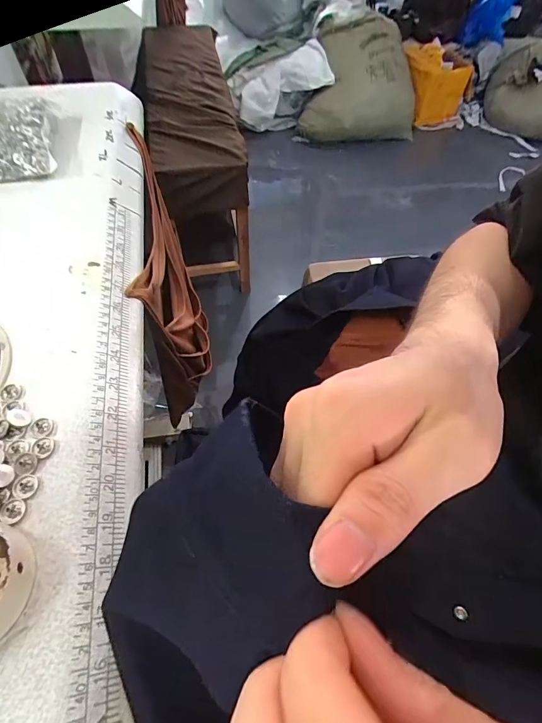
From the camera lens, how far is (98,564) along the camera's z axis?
23.3 centimetres

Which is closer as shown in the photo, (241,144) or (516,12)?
(241,144)

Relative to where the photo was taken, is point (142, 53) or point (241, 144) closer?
point (241, 144)

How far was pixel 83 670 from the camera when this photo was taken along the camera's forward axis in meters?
0.204

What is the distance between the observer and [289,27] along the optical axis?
1.571 metres

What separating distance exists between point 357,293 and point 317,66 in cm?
160.8

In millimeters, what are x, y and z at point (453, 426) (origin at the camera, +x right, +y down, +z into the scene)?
(57, 20, 122)

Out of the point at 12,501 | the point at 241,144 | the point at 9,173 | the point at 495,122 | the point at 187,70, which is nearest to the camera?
the point at 12,501

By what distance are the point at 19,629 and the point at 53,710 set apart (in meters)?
0.042

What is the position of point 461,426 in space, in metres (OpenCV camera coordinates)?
(0.060, 0.020, 0.122)

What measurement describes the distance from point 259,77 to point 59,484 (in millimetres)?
1774

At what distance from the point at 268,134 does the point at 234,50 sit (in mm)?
331

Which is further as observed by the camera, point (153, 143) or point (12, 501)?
point (153, 143)

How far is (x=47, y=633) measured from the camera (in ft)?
0.679

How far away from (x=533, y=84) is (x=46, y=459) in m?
2.264

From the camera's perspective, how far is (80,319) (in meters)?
0.316

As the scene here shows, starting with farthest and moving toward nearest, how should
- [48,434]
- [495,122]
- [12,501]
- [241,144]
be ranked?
[495,122] → [241,144] → [48,434] → [12,501]

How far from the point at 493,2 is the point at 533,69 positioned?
1.636 ft

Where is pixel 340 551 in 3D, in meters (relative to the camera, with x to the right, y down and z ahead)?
(0.019, 0.053, 0.108)

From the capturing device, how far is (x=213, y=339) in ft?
4.080

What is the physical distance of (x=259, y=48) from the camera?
153.1cm

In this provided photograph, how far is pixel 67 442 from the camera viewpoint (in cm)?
26.2

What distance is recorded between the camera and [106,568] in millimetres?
234
